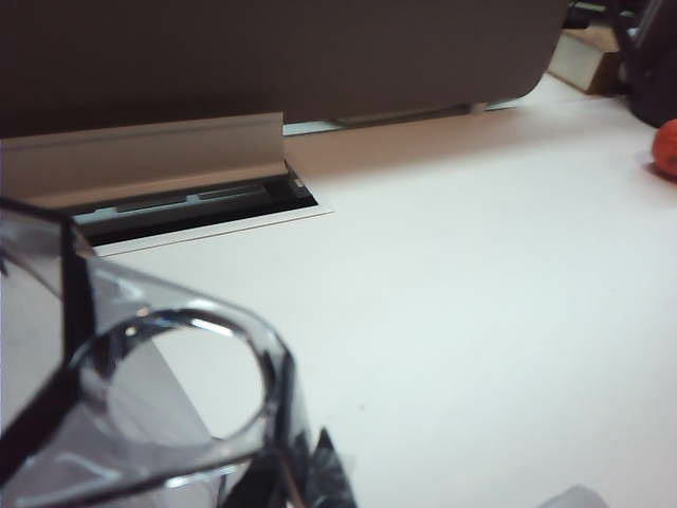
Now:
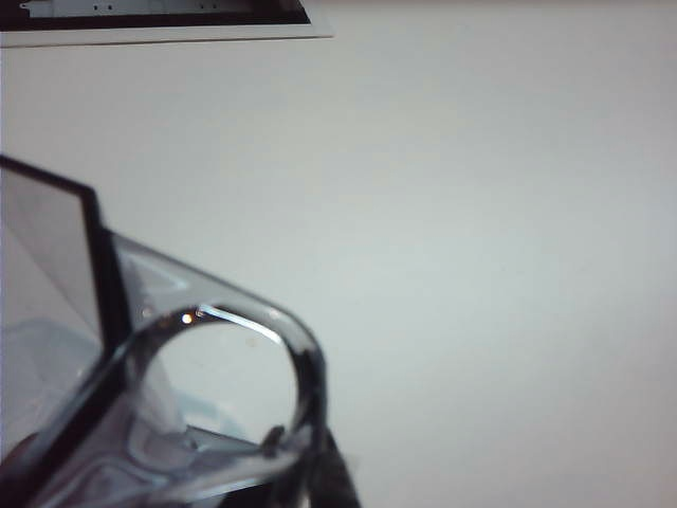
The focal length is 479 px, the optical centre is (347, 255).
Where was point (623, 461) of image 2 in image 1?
[546, 460]
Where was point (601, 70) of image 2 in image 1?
[504, 214]
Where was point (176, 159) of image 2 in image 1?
[255, 318]
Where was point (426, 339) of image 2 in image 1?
[424, 406]
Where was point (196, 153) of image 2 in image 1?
[266, 312]
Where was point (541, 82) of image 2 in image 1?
[466, 229]
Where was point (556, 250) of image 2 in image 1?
[491, 341]
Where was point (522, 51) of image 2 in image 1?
[450, 209]
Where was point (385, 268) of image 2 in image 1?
[393, 367]
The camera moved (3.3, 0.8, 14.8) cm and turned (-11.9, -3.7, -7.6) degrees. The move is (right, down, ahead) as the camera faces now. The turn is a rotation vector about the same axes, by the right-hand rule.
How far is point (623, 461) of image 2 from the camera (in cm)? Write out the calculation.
In image 1: (546, 460)
Lens distortion: small
Without the rotation = (546, 460) rotated by (11.9, 3.7, 7.6) degrees = (546, 379)
Shift in y = 379 - 461 = -82 px
Pixels from centre = 379 - 255 = 124 px
Depth = (focal length * move down - pixels from centre * move ahead) / shift = (479 * 0.8 - 124 * 14.8) / (-82) = (383.2 - 1835.2) / (-82) = -1452 / (-82) = 17.7 cm
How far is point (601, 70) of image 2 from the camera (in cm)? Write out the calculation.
In image 1: (504, 214)
Lens distortion: small
Without the rotation = (504, 214) rotated by (11.9, 3.7, 7.6) degrees = (557, 133)
Shift in y = 133 - 70 = 63 px
Pixels from centre = 133 - 255 = -122 px
Depth = (focal length * move down - pixels from centre * move ahead) / shift = (479 * 0.8 - (-122) * 14.8) / 63 = (383.2 - (-1805.6)) / 63 = 2188.8 / 63 = 34.7 cm
